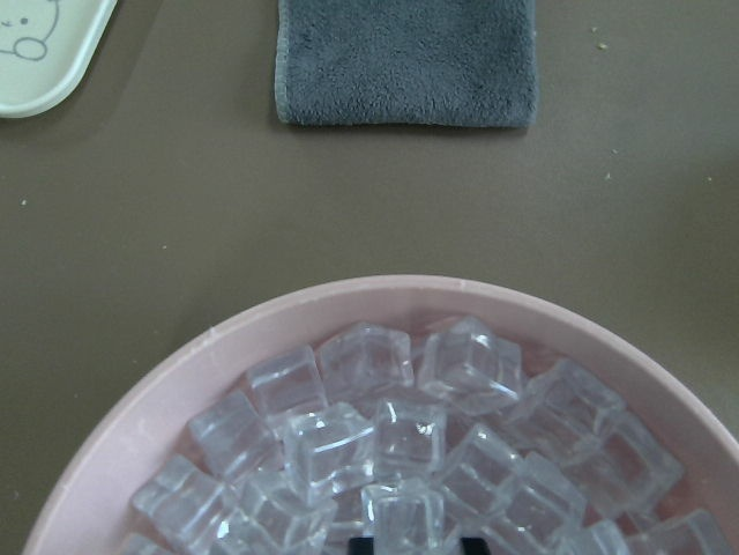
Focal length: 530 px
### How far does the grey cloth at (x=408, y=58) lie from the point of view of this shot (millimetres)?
255 mm

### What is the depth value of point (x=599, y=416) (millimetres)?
158 mm

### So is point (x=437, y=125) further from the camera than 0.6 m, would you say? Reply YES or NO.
NO

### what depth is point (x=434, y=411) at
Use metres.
0.170 m

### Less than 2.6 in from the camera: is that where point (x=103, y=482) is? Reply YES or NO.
NO

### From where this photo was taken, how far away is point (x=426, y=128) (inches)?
10.2 in

